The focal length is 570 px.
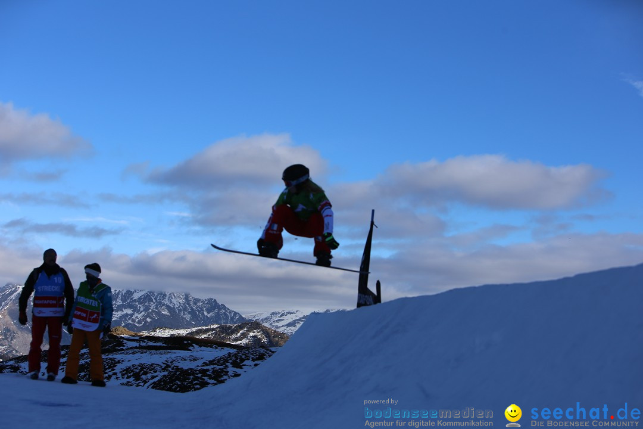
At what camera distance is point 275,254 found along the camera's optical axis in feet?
32.8

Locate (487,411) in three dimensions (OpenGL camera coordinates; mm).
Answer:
(1275, -1514, -4391)

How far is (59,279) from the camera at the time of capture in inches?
391

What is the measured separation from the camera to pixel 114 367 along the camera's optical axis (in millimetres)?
20016

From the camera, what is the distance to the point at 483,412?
441cm

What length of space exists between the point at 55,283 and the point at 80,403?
141 inches

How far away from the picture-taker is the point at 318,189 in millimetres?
10016

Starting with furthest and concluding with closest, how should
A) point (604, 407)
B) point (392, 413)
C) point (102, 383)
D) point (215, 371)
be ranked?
point (215, 371) → point (102, 383) → point (392, 413) → point (604, 407)

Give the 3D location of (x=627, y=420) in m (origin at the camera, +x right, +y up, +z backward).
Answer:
(2.00, -1.34, -3.73)

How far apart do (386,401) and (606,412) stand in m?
2.04

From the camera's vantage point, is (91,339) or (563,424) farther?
(91,339)

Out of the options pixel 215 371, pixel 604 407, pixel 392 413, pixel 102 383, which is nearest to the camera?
pixel 604 407

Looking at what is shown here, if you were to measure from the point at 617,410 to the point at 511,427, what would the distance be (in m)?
0.73

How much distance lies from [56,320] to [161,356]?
1303cm

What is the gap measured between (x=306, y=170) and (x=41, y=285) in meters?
4.98

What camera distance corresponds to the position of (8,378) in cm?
887

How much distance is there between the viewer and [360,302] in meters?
9.96

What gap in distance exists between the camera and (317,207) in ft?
32.6

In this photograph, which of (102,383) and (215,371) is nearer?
(102,383)

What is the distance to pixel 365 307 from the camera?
27.8 feet

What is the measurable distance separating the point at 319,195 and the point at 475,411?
593cm

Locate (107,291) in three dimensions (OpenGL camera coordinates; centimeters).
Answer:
(-376, -134, -1002)
